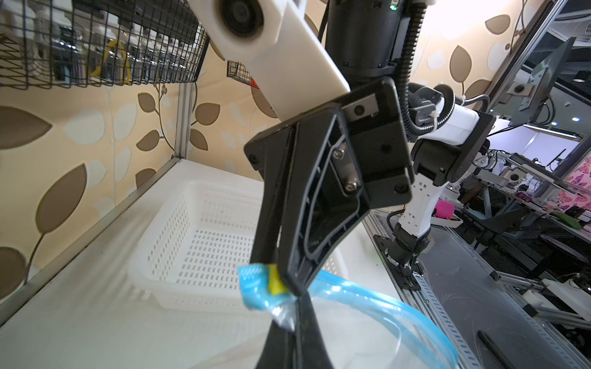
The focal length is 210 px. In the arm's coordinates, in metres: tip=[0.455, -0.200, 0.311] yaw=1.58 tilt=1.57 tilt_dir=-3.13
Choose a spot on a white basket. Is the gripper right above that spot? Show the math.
White basket: pixel (195, 241)
Going straight down, the gripper lands at: (293, 303)
Gap right in the picture ~ -0.149 m
Gap up in the picture ~ 0.298 m
Picture right, in the arm's axes = (cos(yaw), sin(yaw)) = (cos(1.58), sin(1.58)) = (-0.009, 1.000)
Picture up, in the arm's axes = (-sin(yaw), cos(yaw)) = (-1.000, -0.009)
Move = gap right * picture right + gap up * picture up = -0.149 * (-0.009, 1.000) + 0.298 * (-1.000, -0.009) = (-0.297, -0.152) m
New position = tip + move = (0.455, -0.200) + (-0.297, -0.152) = (0.158, -0.352) m
Distance to move = sqrt((-0.297)**2 + (-0.152)**2) = 0.334 m
Lined up (within 0.02 m)? 0.334 >= 0.02, so no
